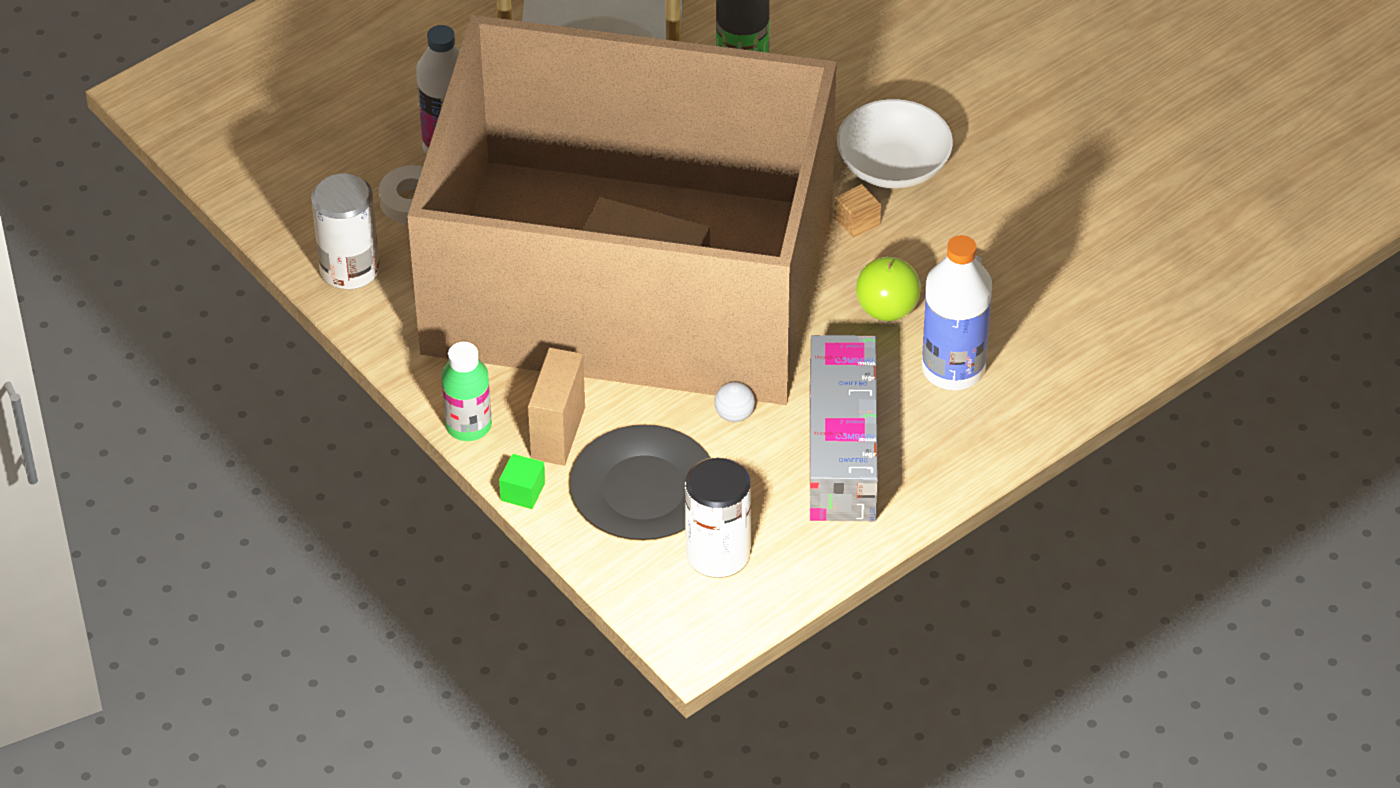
1. How far is the bowl @ (894, 143) away from the can @ (345, 231)?
A: 0.6 ft B: 0.3 ft C: 1.1 ft D: 2.1 ft
D
2. depth of the bowl @ (894, 143)
A: 10.3 ft B: 14.6 ft C: 20.7 ft
B
3. how far away is the bottle @ (466, 394) from the camera in this shot
A: 7.1 ft B: 13.5 ft
B
4. camera to point (584, 537) distance pls
A: 13.4 ft B: 25.8 ft
A
5. What's the range from the camera to point (931, 320)?
A: 13.6 ft B: 8.0 ft
A
6. I'd like the distance from the camera to point (838, 394).
A: 13.5 ft B: 9.1 ft
A
7. distance point (931, 320) and the bottle @ (466, 394)
A: 1.6 ft B: 1.0 ft C: 2.5 ft
A
